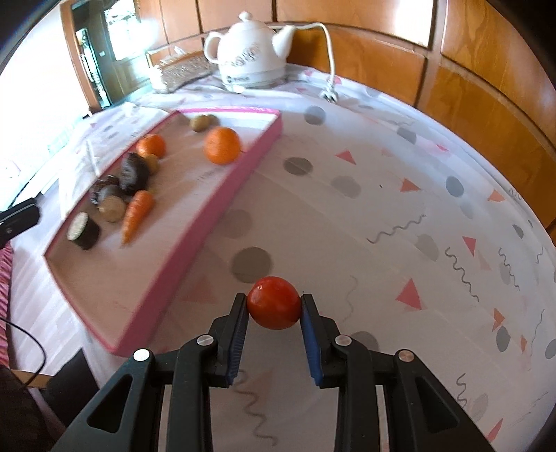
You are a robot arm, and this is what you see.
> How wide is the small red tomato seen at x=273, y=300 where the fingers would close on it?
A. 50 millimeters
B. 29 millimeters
B. 29 millimeters
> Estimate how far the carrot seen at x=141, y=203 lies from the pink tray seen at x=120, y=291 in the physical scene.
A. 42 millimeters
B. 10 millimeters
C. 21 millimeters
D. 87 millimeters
D. 87 millimeters
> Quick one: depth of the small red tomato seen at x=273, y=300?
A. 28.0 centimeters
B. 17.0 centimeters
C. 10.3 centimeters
C. 10.3 centimeters
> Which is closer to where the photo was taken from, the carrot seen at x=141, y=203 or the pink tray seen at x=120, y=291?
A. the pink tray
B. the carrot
A. the pink tray
